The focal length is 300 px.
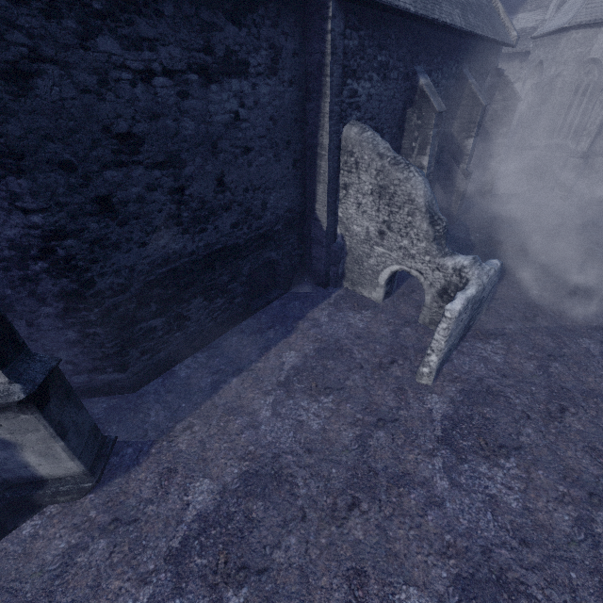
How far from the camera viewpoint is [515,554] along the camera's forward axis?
4.18m

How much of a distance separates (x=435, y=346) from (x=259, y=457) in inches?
162

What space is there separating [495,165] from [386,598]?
19.4 meters

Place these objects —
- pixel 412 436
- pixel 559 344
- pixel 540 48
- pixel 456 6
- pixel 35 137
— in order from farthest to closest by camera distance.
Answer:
pixel 540 48, pixel 456 6, pixel 559 344, pixel 412 436, pixel 35 137

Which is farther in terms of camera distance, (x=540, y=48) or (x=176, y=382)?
(x=540, y=48)

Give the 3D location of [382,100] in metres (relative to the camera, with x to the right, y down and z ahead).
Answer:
(2.32, -5.72, 8.57)

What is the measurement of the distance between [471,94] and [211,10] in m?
11.1

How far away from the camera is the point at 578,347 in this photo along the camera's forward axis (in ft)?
24.4

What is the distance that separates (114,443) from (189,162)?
5305 mm

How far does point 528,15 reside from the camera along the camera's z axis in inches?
773

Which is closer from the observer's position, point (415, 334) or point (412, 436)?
point (412, 436)

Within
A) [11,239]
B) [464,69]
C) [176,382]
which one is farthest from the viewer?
[464,69]

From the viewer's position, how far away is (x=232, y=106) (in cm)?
596

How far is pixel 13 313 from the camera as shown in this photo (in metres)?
5.18

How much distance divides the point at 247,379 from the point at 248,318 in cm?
226

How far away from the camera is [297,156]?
786 cm

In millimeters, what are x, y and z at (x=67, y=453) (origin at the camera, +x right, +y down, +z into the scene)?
(-3434, 2232, 4422)

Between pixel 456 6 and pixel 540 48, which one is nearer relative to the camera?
pixel 456 6

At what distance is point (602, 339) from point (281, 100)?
9.82 m

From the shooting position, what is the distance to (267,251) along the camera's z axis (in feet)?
27.2

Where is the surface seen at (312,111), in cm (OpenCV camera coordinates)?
(27, -465, 739)

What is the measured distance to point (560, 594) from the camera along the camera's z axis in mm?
3834

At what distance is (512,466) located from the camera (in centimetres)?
514
